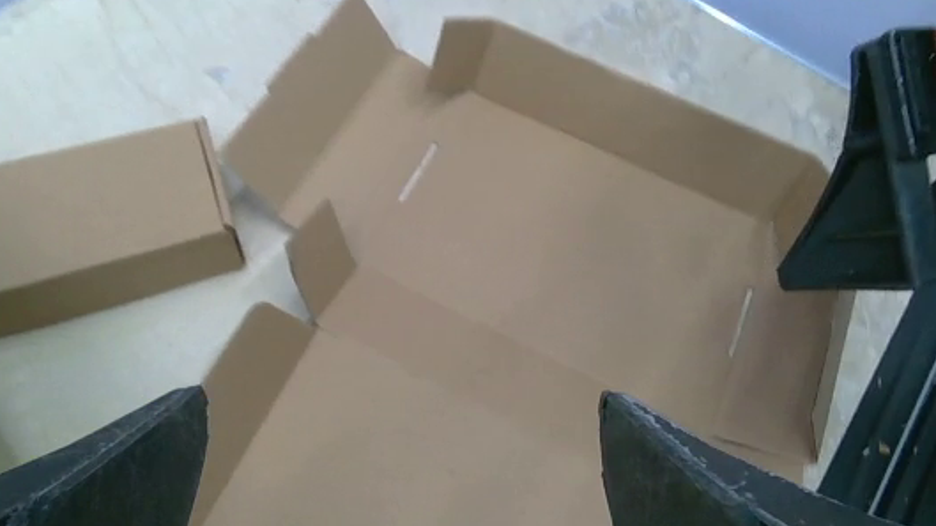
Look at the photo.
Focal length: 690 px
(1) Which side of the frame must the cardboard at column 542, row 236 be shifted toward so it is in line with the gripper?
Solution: left
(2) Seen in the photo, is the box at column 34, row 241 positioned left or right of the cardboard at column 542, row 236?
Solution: left
